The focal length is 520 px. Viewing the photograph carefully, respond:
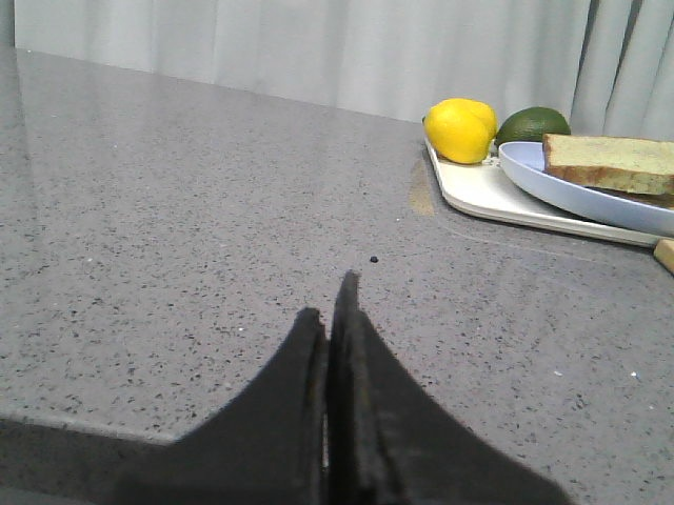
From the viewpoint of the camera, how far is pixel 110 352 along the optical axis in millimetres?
222

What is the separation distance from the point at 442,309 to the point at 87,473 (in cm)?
19.1

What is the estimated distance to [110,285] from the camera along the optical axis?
0.876 ft

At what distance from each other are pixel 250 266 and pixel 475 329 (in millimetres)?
134

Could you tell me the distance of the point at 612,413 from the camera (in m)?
0.240

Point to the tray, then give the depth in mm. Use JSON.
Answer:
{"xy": [474, 190], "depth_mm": 509}

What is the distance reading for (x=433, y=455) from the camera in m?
0.065

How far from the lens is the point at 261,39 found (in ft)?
2.400

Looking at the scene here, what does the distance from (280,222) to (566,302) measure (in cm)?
19.7

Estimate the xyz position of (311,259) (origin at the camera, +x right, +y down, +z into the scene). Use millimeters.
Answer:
(-17, 19, 327)

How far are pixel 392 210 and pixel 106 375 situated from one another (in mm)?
267

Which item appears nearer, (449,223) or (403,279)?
(403,279)

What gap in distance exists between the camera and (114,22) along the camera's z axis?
28.98 inches

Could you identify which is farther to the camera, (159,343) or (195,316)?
(195,316)

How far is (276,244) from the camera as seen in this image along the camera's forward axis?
339mm

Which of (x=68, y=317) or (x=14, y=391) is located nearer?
(x=14, y=391)

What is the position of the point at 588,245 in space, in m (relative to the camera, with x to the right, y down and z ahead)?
(0.206, 0.014, 0.428)

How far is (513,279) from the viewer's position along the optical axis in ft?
1.142
